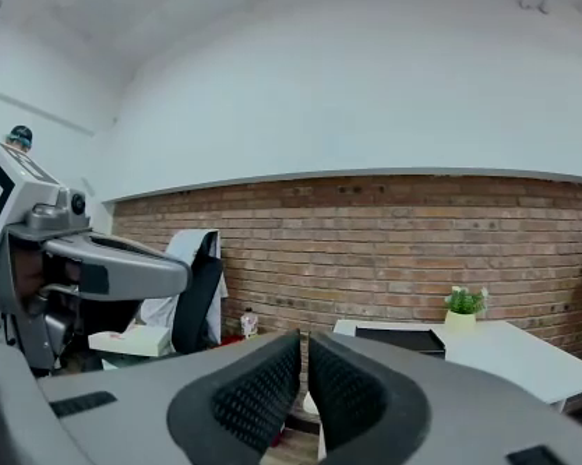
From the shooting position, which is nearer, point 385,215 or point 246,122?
point 385,215

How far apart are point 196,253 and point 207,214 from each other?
399mm

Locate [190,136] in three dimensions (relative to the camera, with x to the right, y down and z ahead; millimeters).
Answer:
(-711, -668, 1321)

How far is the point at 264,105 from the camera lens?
1114mm

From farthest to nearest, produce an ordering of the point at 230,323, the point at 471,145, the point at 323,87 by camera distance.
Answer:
the point at 230,323 > the point at 323,87 > the point at 471,145

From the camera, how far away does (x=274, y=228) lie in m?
1.19

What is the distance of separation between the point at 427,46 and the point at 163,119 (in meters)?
1.95

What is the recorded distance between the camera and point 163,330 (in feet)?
3.14

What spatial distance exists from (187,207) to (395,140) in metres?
1.41

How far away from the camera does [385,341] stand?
0.54 metres

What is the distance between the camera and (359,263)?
39.42 inches

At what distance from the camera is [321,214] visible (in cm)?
109.5

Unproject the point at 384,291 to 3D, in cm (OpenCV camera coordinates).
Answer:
(45.0, 28.8, 94.4)

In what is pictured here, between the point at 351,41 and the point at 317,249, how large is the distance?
4.137ft

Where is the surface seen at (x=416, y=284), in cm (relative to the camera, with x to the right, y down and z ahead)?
(59.4, 25.1, 88.9)

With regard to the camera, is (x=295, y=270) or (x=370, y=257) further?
(x=295, y=270)

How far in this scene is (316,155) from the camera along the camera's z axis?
978 mm

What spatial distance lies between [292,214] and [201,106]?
1044 mm

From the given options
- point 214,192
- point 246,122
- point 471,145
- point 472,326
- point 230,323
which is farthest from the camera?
point 214,192

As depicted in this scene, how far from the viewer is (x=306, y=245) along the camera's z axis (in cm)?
111.0

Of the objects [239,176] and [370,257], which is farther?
[239,176]

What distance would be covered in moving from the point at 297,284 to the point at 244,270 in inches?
13.47

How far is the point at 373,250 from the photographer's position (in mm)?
981
